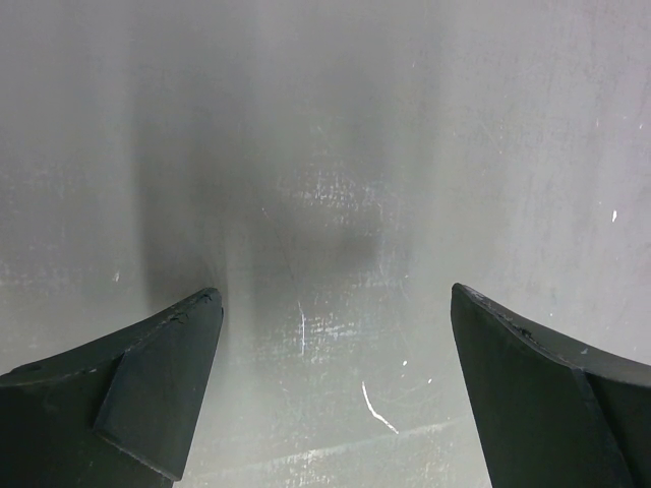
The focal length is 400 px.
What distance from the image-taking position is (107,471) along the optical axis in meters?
0.079

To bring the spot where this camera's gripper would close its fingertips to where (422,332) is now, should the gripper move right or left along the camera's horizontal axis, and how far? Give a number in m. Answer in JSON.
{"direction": "right", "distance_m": 0.044}

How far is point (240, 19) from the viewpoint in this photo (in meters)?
0.133

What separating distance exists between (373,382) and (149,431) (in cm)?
11.8

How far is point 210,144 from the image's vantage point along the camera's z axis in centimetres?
13.8

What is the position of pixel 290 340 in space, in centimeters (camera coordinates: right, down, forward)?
(-1.7, 4.0, 16.8)

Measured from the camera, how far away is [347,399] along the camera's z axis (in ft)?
0.613

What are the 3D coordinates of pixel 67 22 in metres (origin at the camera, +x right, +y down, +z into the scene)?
(-0.078, -0.065, 0.116)

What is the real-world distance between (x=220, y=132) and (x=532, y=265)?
0.174m

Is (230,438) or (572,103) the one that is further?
(572,103)

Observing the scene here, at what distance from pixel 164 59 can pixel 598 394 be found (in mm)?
144

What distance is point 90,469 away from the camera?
0.074 metres

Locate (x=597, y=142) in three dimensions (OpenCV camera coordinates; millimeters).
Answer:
(144, -55, 212)

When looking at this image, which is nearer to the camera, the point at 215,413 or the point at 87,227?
the point at 87,227

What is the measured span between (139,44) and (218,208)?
0.058 m

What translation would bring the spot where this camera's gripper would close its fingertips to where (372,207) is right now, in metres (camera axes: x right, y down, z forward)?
(0.017, -0.035, 0.020)

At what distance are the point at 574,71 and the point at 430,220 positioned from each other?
4.19 inches

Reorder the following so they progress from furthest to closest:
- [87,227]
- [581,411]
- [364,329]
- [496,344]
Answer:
1. [364,329]
2. [87,227]
3. [496,344]
4. [581,411]

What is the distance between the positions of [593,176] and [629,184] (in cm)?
3.3

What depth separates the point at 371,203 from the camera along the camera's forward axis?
168mm

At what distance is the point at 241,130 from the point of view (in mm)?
141

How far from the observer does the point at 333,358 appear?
0.587 ft

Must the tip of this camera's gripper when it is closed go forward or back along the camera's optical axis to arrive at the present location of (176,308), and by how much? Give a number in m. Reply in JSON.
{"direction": "back", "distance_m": 0.030}

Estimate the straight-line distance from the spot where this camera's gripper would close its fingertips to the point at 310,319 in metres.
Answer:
0.026

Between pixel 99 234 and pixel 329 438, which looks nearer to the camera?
pixel 99 234

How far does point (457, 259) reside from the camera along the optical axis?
19.3cm

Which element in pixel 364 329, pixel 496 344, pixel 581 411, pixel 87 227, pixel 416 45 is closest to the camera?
pixel 581 411
